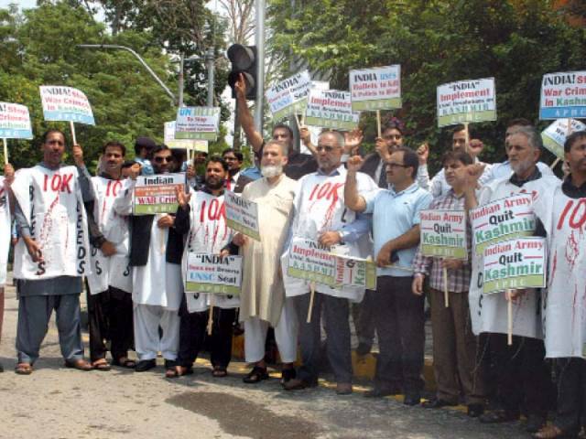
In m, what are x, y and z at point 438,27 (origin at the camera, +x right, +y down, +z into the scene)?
(2.61, -3.45, 17.20)

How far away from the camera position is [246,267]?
26.9 ft

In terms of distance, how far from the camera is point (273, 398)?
7.54 m

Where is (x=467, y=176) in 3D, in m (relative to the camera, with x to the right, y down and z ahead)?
(1.25, -0.31, 6.88)

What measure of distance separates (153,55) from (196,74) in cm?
415

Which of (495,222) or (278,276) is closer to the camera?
(495,222)

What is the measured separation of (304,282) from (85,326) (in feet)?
15.6

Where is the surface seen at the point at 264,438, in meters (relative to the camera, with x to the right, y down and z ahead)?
(-0.19, 1.45, 6.31)

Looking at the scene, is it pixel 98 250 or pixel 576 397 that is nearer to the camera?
pixel 576 397

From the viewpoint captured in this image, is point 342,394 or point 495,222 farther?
point 342,394

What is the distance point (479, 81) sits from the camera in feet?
26.1

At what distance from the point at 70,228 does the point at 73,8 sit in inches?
1223

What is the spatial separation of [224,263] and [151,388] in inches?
48.2

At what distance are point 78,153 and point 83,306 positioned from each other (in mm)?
5604

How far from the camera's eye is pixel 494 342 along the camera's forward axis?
6.71 meters

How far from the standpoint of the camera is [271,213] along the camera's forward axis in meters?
8.20

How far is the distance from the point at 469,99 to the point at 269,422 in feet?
10.4

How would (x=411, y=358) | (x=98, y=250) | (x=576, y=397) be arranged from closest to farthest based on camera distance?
(x=576, y=397), (x=411, y=358), (x=98, y=250)

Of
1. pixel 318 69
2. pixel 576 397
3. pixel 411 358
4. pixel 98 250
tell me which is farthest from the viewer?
pixel 318 69

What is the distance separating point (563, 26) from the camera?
14602 millimetres

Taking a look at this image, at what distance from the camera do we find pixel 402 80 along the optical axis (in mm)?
17719

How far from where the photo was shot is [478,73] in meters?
15.2

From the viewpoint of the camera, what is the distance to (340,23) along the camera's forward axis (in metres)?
21.0
